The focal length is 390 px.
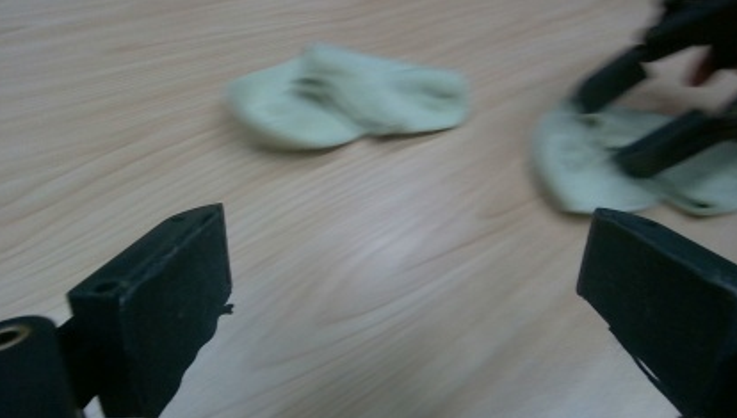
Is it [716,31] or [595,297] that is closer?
[595,297]

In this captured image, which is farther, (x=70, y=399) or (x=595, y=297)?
(x=595, y=297)

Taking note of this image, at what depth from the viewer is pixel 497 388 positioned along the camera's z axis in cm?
13.1

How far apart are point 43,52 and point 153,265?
0.856 feet

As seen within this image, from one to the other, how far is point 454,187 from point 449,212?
0.02 m

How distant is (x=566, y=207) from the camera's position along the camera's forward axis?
186 millimetres

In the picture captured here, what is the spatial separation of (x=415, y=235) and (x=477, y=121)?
98mm

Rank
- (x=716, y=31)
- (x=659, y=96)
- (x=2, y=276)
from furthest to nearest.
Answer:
(x=659, y=96) → (x=716, y=31) → (x=2, y=276)

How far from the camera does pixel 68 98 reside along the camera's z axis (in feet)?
0.69

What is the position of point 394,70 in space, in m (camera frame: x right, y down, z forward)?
(0.016, -0.085, 0.238)

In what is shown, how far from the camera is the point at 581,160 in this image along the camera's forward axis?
0.20 meters

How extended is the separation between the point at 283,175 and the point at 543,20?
289 mm

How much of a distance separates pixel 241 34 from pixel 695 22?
269 mm

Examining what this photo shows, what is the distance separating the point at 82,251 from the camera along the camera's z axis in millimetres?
151

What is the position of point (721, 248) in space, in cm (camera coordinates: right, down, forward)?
(16.7, 1.9, 18.1)

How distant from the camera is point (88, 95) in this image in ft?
0.70

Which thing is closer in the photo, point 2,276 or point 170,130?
point 2,276

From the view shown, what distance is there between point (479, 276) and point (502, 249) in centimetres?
1.9

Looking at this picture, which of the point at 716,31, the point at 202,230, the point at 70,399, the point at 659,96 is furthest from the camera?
the point at 659,96

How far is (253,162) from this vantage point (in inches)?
7.52

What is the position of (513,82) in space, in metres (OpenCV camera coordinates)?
(0.099, -0.086, 0.263)

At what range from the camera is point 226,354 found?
0.13 meters

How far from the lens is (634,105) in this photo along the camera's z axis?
0.26 metres
